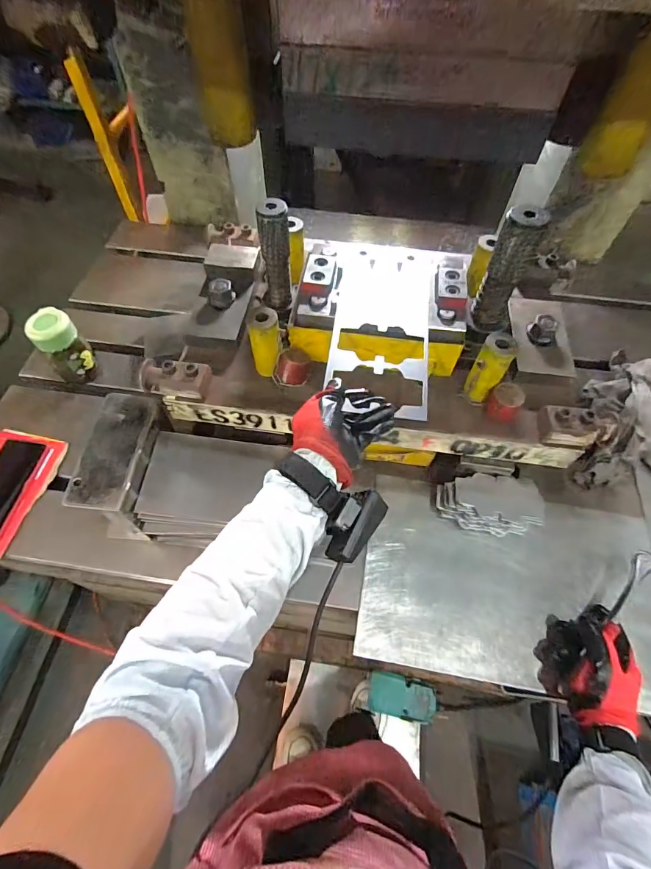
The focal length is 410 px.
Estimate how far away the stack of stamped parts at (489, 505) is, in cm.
59.7
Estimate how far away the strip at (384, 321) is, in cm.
52.9
